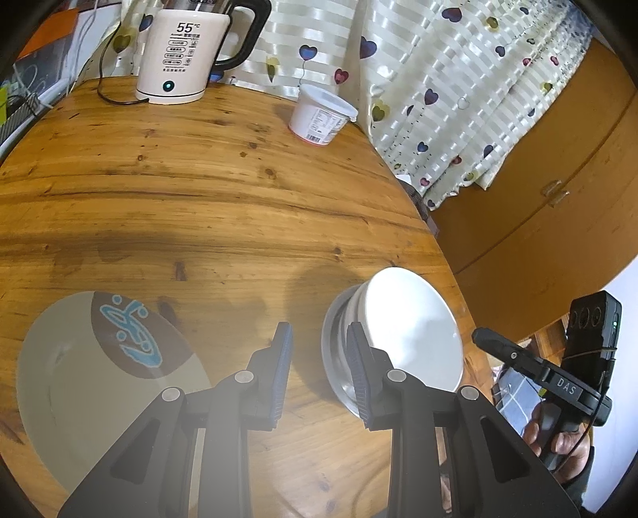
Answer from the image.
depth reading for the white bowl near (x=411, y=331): 0.169 meters
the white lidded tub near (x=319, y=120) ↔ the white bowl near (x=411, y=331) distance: 0.366 meters
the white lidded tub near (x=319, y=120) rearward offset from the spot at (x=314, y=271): 0.114 meters
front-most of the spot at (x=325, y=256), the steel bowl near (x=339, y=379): the steel bowl near (x=339, y=379)
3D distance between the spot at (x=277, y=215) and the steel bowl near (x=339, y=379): 0.187 meters
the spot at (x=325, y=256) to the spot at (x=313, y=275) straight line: 0.033 meters
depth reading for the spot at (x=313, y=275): 0.250 meters
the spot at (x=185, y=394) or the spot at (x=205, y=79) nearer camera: the spot at (x=185, y=394)
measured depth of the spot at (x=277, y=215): 0.270 meters
